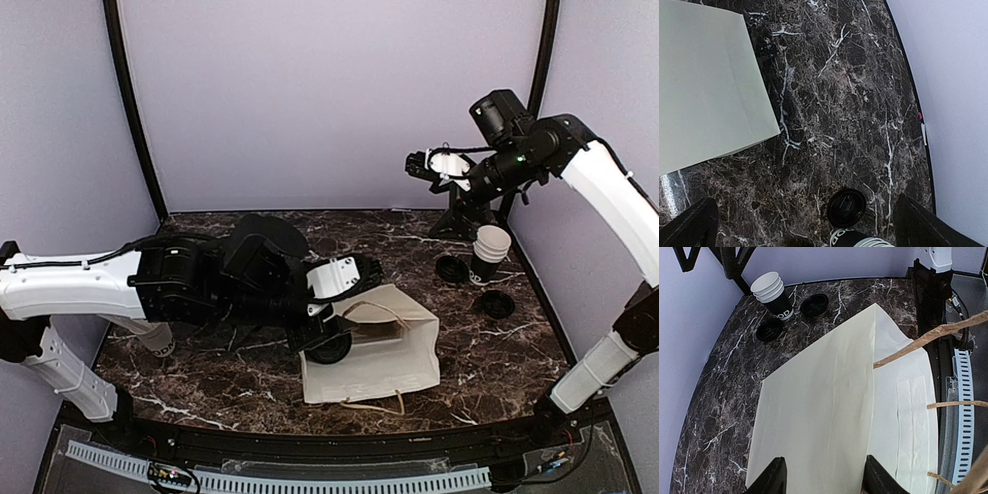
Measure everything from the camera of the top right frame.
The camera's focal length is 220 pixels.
The lateral shift required before the jaws line up with the cream paper bag located at [679, 83] is 15 cm left.
